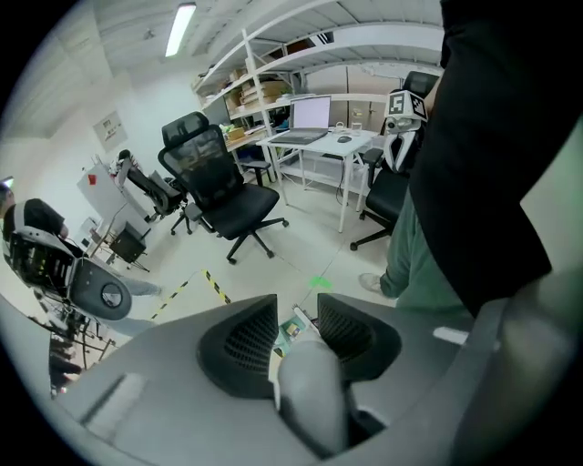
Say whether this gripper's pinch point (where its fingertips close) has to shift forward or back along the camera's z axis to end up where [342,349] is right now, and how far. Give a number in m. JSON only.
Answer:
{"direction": "back", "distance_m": 0.041}

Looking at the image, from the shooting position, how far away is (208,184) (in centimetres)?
92.6

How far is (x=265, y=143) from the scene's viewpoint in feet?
3.066

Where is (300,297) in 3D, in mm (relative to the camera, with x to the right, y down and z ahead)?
(46, 471, 904)

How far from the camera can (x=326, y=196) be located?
5.117 feet

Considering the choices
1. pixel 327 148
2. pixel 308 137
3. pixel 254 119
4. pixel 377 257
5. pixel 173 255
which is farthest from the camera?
pixel 254 119

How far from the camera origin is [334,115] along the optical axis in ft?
7.031

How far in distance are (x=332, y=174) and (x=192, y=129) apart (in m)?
1.419

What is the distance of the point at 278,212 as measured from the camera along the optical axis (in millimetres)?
1511

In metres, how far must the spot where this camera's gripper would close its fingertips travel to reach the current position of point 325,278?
0.932

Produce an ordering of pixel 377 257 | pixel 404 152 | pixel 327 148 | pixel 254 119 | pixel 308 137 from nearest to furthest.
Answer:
pixel 404 152 < pixel 327 148 < pixel 308 137 < pixel 377 257 < pixel 254 119

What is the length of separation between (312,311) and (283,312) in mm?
196

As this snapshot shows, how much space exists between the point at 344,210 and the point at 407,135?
2.603ft

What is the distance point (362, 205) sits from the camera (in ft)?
4.407

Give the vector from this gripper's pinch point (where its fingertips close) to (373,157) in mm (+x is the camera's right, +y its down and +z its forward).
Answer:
(414, -438, 504)

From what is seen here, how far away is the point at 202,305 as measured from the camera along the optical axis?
93.4 centimetres

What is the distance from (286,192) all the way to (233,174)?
0.791 m

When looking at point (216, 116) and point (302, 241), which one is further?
point (216, 116)

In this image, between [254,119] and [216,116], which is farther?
[254,119]

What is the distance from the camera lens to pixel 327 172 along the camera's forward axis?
5.128ft

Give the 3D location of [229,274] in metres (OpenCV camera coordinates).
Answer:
(-0.557, 0.386, 1.098)

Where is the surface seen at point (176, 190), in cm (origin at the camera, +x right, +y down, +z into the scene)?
(-137.0, -46.1, 129.1)

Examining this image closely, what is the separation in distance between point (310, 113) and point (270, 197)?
2.303 feet

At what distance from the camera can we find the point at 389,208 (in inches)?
24.77

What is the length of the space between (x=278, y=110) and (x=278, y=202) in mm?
3301

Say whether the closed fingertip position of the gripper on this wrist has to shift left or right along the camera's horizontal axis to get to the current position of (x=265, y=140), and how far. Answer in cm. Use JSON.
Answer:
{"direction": "left", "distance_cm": 23.2}
